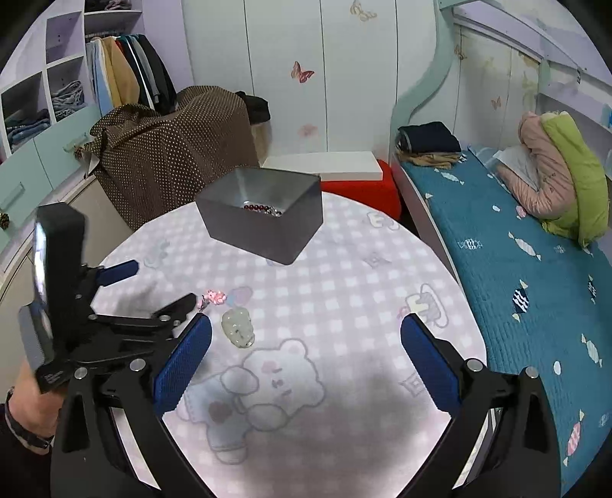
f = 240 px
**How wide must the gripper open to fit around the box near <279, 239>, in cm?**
about 16.6 cm

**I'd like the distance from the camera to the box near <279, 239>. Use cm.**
about 24.5 cm

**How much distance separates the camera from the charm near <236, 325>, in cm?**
about 21.1 cm

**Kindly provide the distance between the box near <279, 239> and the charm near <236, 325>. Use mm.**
about 98 mm

